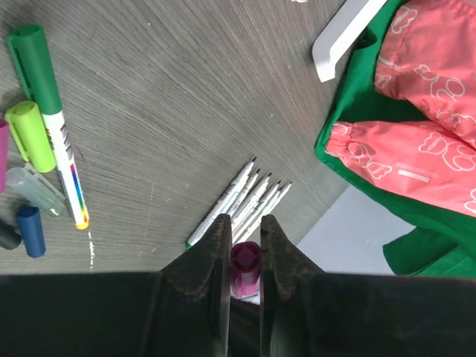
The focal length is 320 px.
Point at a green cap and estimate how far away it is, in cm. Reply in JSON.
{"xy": [23, 117], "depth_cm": 15.0}
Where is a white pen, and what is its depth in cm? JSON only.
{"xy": [237, 184], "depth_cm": 36.4}
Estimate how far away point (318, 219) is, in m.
0.86
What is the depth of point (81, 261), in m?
0.27
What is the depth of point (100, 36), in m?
0.16
